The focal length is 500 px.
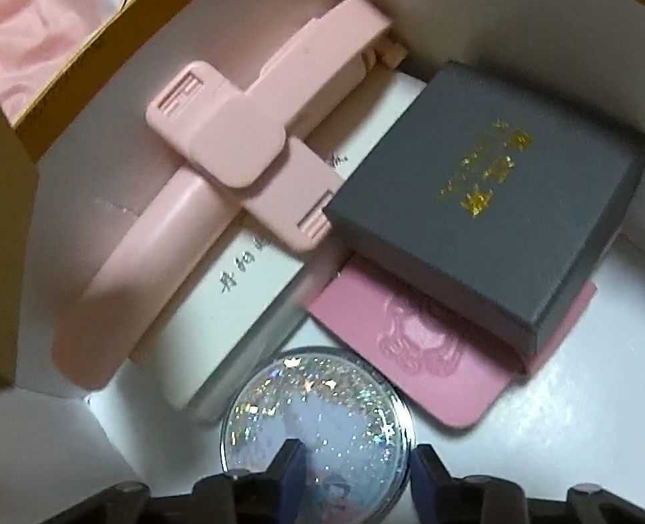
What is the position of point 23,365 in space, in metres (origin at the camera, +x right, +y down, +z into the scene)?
(-0.119, 0.036, 0.168)

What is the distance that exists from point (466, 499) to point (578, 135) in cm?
10.6

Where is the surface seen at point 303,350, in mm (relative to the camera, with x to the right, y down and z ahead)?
(-7, 31, 172)

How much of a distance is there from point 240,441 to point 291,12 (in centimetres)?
15.8

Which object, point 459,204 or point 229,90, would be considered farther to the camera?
point 229,90

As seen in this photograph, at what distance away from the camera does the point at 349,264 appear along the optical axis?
17.6cm

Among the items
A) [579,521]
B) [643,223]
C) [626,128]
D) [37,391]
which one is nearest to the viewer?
[579,521]

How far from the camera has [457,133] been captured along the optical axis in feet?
0.472

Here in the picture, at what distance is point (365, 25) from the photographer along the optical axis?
15.9cm

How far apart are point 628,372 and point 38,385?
0.231m

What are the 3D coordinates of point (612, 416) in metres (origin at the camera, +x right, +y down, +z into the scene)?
(0.100, 0.051, 0.145)

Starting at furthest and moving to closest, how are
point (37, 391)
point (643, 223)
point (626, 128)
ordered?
point (37, 391)
point (643, 223)
point (626, 128)

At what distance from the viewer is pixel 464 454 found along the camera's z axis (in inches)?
6.15

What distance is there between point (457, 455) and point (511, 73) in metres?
0.132

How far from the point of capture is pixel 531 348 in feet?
0.420

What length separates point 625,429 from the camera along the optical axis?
14.1 centimetres

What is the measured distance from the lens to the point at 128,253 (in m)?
0.167

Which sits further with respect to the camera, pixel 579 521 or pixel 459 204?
pixel 459 204

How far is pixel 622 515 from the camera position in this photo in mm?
66

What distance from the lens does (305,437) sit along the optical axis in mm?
160

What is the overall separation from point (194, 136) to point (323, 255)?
6.0 centimetres

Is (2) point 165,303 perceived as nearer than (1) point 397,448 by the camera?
No
